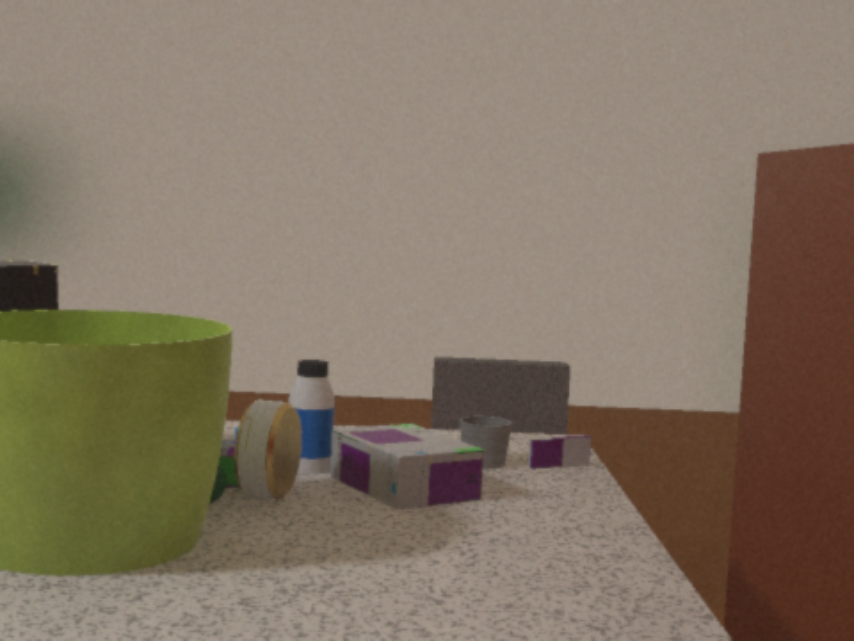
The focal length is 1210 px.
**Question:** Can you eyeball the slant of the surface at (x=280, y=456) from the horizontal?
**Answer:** 90°

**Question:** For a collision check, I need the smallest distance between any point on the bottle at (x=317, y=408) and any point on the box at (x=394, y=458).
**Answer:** 1.6 cm

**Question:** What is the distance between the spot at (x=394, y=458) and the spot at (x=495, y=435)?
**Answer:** 19.1 cm

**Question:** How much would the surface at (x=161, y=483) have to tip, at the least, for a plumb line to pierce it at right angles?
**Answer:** 80°

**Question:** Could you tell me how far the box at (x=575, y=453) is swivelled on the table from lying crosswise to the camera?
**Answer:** 25°

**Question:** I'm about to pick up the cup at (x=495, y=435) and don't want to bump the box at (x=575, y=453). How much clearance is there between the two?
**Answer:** 2.0 cm

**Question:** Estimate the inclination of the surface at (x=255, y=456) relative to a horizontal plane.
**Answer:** 87°

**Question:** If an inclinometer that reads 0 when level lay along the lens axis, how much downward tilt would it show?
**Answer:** 6°

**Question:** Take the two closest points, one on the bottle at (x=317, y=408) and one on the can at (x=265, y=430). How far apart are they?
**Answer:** 5.1 cm

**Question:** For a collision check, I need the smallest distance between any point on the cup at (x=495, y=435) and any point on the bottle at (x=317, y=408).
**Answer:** 13.4 cm

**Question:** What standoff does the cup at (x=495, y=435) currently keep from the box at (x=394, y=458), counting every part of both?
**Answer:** 6.0 cm

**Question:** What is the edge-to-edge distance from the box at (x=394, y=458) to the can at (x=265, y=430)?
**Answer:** 4.5 cm

